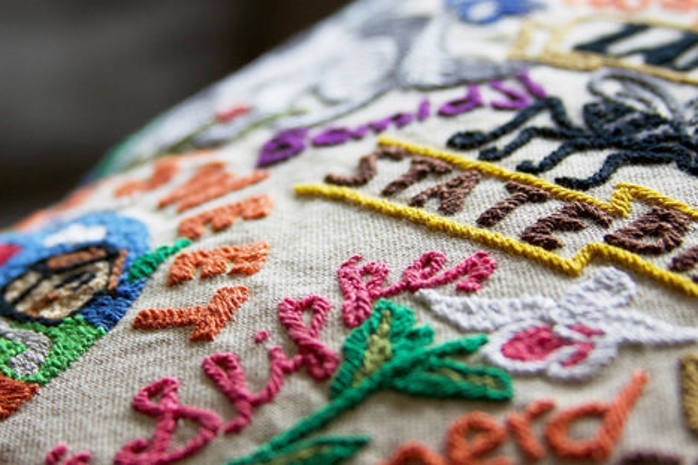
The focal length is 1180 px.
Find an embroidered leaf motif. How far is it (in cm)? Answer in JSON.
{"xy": [413, 361], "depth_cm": 20.6}
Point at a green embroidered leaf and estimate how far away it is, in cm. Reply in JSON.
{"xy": [456, 382], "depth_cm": 20.1}
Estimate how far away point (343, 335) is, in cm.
21.5
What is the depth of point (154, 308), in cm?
23.5
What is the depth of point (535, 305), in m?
0.21
